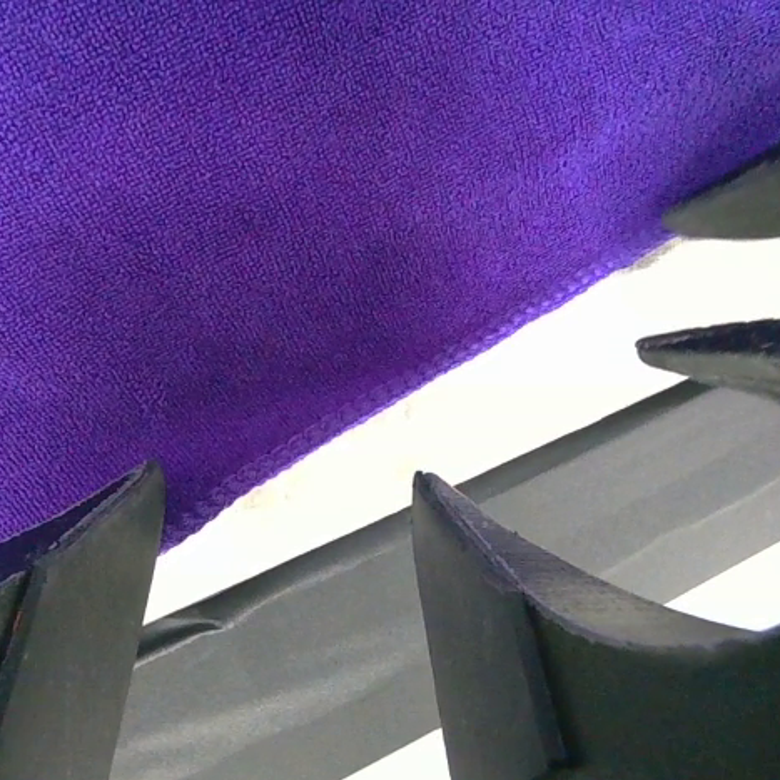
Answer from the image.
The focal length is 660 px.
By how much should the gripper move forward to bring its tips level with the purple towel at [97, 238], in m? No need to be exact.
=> 0.03
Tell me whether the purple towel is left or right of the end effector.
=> left
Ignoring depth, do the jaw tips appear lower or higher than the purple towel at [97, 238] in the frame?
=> lower
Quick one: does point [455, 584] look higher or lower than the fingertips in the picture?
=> lower
